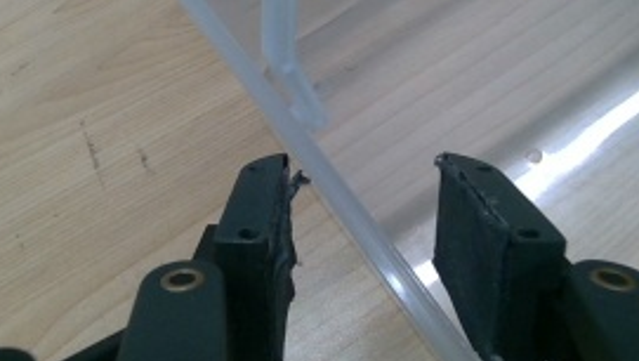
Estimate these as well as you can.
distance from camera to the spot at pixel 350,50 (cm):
23
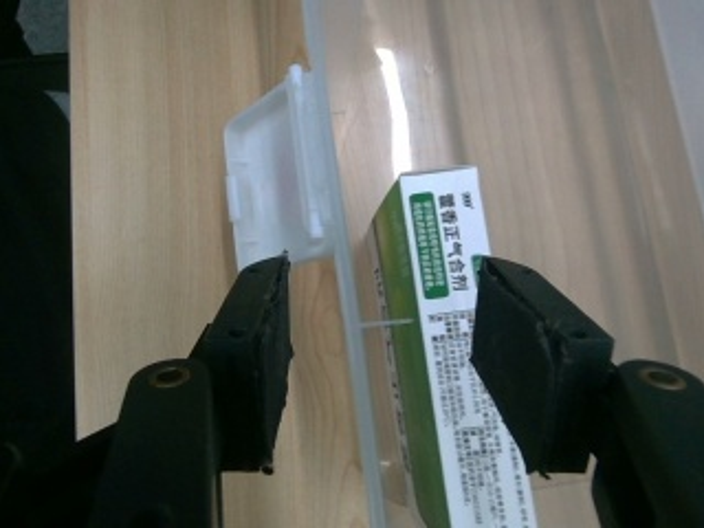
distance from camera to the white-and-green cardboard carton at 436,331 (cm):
16
